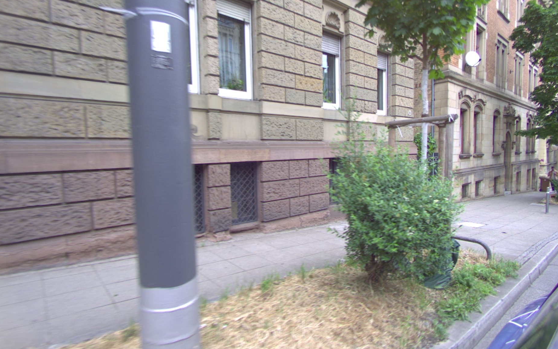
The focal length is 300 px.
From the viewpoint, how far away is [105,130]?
4078mm

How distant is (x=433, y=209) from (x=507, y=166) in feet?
33.3

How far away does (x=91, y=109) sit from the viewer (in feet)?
13.0

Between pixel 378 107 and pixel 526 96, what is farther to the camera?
pixel 526 96

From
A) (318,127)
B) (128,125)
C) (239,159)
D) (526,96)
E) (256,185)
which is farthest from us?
(526,96)

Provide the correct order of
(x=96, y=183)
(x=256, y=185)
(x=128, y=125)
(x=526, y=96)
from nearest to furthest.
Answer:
(x=96, y=183), (x=128, y=125), (x=256, y=185), (x=526, y=96)

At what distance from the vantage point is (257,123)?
19.3ft

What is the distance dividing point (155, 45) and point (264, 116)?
4297 millimetres

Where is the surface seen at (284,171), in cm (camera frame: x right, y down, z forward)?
(11, -6, 615)

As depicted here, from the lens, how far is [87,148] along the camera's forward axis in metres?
3.88

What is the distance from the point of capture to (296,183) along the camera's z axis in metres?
6.36

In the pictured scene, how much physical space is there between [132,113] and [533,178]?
26692mm

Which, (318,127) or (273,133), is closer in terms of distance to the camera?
(273,133)

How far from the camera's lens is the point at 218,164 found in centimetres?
517

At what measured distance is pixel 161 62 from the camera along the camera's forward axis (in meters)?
1.68

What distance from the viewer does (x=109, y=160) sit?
405 centimetres

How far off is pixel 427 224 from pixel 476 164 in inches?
339

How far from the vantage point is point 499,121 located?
54.3 ft

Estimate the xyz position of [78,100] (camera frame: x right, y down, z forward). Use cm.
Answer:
(-260, -92, 387)

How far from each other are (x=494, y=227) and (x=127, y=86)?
844 cm

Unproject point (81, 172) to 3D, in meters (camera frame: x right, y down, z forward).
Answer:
(-2.53, -0.02, 3.84)

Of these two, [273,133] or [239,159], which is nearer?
[239,159]

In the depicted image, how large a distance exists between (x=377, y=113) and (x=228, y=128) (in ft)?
15.7
